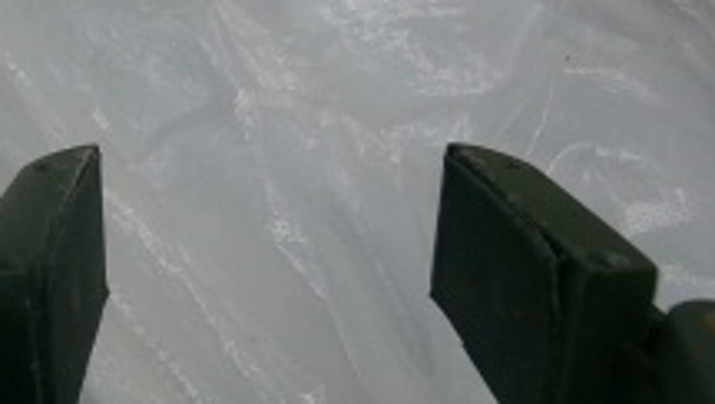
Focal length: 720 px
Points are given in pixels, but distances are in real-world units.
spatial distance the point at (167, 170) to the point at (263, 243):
3.4 cm
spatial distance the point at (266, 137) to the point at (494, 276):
10.4 cm
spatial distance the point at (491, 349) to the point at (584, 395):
1.5 cm
